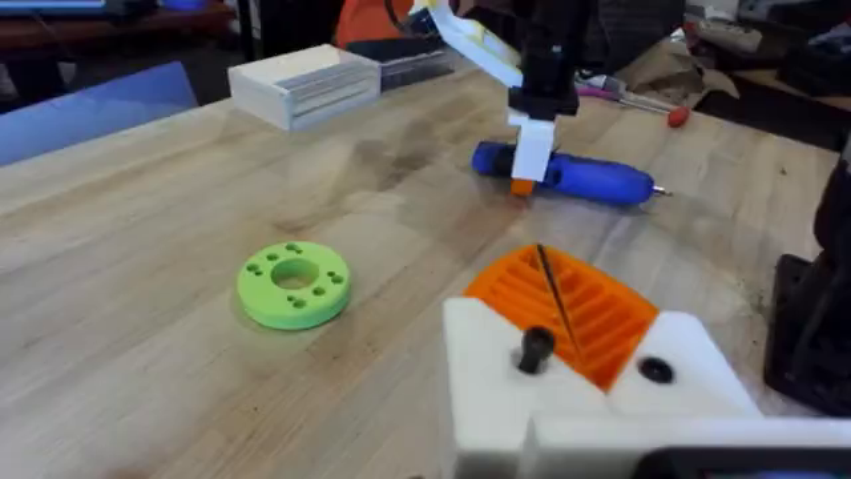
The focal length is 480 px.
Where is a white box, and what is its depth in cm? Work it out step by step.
Location: (299, 87)
Edges: (236, 105), (379, 70)
Apparent size = sqrt((379 - 236)^2 + (105 - 70)^2) = 147 px
Physical size: about 20.9 cm
Depth = focal length * physical size / apparent size = 480 * 20.9 / 147 = 68.2 cm
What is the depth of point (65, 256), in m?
0.406
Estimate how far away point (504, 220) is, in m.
0.511
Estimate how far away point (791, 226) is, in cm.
55.6
